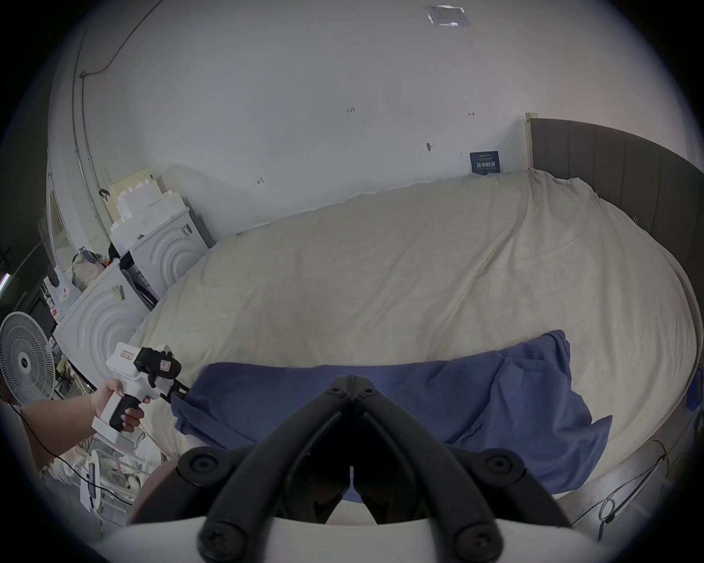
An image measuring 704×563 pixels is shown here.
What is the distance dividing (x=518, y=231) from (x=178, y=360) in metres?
0.89

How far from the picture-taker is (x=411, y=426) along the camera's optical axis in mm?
60

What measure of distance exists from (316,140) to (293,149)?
0.15 meters

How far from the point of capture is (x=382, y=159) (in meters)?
1.00

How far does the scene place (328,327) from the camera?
367 millimetres

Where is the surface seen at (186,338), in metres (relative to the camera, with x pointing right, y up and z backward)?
(-0.470, -0.159, -0.473)

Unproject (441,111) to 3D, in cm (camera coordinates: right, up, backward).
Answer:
(44.7, 86.4, -79.4)

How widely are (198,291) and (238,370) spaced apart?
551 mm

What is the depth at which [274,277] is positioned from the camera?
0.57m

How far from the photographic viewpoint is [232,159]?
1060mm

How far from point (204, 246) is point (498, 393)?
1.71m

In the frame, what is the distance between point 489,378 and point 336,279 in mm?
359

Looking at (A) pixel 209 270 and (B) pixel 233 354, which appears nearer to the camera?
(B) pixel 233 354

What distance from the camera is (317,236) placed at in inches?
28.26

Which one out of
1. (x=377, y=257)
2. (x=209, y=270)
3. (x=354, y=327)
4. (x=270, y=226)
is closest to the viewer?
(x=354, y=327)

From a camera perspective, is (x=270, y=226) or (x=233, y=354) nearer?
(x=233, y=354)

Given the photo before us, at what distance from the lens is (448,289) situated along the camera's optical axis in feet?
1.15

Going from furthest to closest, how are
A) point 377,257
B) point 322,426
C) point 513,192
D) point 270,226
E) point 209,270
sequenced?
point 270,226 > point 209,270 > point 513,192 > point 377,257 > point 322,426

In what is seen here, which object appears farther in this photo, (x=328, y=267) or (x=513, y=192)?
(x=513, y=192)

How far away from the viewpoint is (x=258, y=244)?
2.860 ft

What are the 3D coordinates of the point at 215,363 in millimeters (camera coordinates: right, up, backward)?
(-269, -160, -346)

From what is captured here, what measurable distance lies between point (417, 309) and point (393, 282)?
8.6 cm

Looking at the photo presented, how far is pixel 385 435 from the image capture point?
0.194ft
